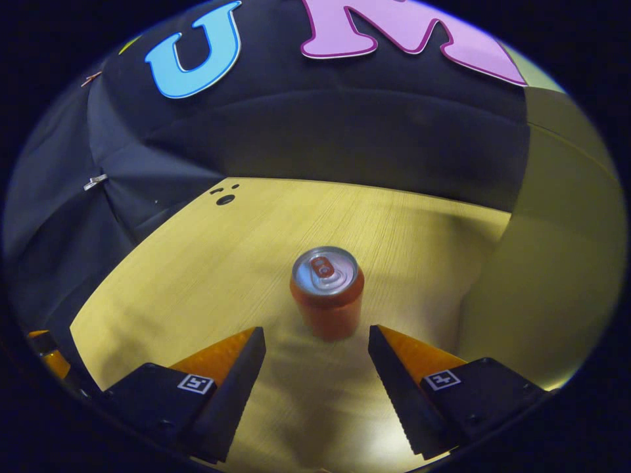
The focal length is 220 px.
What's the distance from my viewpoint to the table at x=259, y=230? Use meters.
0.399 meters
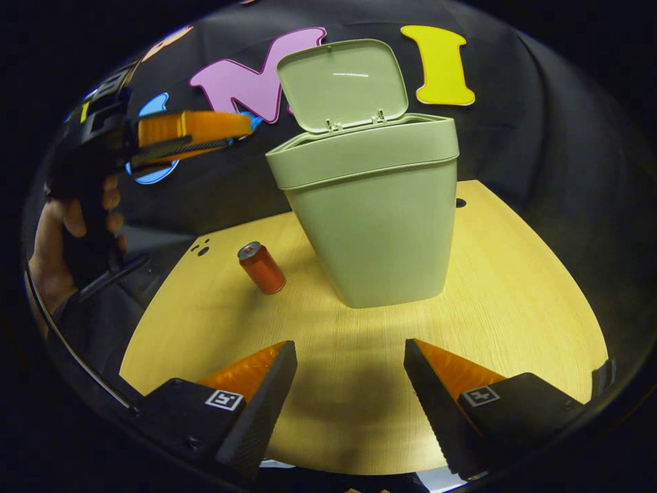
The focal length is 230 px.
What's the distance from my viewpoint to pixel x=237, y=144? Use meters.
0.489 meters
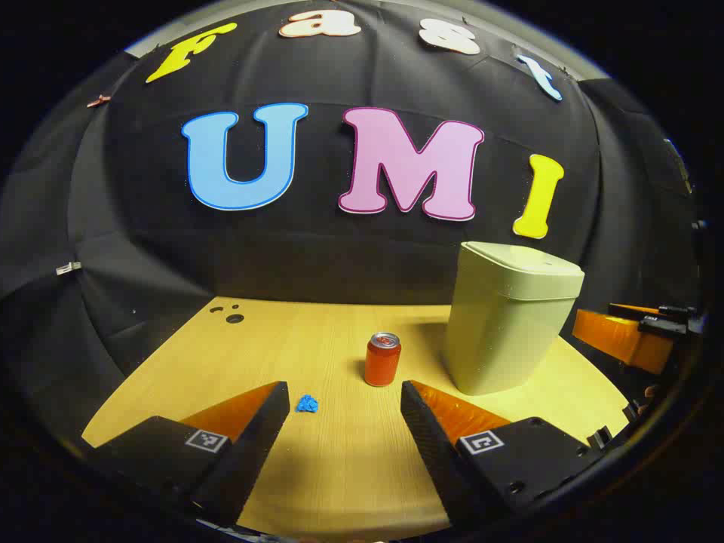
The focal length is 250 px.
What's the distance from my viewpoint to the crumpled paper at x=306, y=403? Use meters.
0.353 meters
